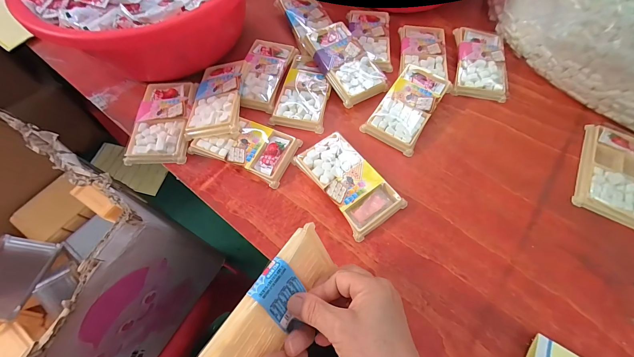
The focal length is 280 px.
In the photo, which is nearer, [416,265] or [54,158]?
[416,265]

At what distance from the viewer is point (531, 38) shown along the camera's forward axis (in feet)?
1.358

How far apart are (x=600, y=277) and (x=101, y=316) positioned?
1.909ft

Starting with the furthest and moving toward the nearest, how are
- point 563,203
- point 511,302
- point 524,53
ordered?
point 524,53
point 563,203
point 511,302

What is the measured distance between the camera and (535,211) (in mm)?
339

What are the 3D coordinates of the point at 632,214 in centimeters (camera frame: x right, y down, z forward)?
(37.0, 4.2, 32.7)

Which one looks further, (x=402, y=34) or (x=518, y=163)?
(x=402, y=34)

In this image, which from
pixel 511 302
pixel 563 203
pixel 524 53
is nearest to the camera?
pixel 511 302

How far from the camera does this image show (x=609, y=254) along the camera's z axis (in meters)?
0.319

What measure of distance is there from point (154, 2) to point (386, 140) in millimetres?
360

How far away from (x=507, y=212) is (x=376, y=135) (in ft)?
0.611

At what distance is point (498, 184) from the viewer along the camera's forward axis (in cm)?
35.7

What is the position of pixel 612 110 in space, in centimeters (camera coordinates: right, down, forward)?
(40.0, -9.2, 37.6)

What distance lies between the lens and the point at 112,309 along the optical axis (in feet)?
1.161

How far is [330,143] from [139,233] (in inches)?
10.48

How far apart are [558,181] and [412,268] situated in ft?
0.749

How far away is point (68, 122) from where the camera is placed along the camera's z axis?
1.005 metres

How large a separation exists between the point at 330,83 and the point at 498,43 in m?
0.284

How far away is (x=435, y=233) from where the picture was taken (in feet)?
1.086

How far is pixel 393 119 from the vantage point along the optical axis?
387mm

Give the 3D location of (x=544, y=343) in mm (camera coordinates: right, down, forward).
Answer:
(219, 159, 268)

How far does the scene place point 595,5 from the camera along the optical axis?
0.320 m

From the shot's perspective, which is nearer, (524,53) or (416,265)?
(416,265)
